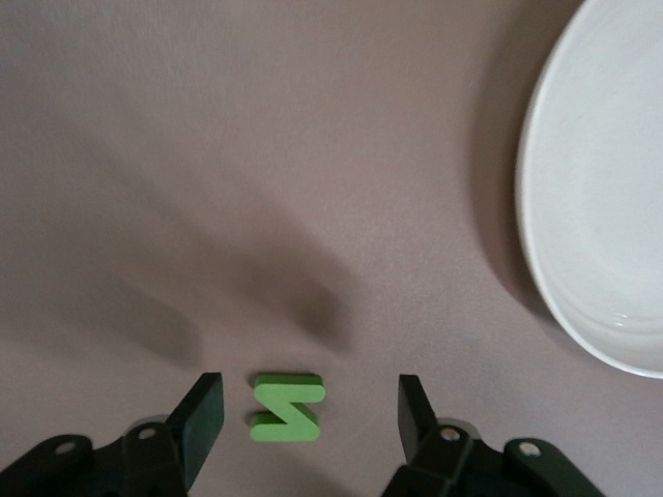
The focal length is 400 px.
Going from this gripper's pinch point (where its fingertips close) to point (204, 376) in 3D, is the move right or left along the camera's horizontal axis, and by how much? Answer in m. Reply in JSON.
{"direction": "left", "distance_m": 0.039}

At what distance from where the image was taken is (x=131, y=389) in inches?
6.85

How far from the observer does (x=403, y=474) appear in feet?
0.288

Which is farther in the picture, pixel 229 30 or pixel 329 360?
pixel 329 360

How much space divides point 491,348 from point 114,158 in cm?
19.0

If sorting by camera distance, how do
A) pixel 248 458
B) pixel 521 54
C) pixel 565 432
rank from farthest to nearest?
pixel 565 432 > pixel 248 458 > pixel 521 54

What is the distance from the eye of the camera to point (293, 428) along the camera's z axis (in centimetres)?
18.4

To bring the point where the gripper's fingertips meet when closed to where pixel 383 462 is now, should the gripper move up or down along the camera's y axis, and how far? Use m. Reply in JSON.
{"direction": "down", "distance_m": 0.046}

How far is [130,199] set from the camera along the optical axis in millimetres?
157

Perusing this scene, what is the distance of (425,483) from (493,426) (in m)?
0.149

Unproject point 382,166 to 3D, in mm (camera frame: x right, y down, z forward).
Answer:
(20, -37, 171)

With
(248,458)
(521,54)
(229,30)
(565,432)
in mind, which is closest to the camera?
(229,30)

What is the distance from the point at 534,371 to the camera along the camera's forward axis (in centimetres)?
20.8

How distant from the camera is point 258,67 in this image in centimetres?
15.4

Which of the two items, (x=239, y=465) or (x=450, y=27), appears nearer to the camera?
(x=450, y=27)

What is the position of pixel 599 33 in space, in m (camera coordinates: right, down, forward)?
(0.106, -0.088, 0.160)

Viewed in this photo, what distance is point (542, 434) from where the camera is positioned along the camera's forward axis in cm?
21.9

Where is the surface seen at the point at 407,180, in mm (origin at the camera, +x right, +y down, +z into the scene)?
(32, -31, 174)

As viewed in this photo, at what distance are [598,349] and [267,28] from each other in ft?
0.664

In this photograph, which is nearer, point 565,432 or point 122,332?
point 122,332

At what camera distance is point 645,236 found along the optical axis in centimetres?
19.4

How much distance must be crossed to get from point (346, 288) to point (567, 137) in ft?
0.378

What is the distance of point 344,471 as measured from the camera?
20.3 cm

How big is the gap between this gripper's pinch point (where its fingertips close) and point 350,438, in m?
0.049

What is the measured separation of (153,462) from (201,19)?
14.6 cm

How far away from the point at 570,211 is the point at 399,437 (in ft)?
0.449

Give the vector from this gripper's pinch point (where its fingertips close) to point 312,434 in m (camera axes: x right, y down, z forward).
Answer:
(0.000, 0.022, 0.022)
